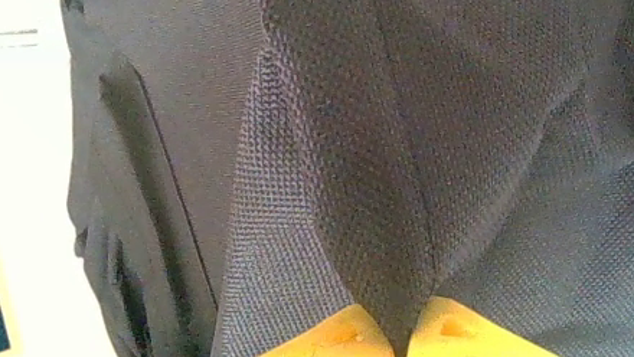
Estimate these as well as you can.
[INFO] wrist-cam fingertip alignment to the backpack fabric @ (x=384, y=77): left by 3 mm, up by 35 mm
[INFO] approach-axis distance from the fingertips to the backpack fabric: 26 mm
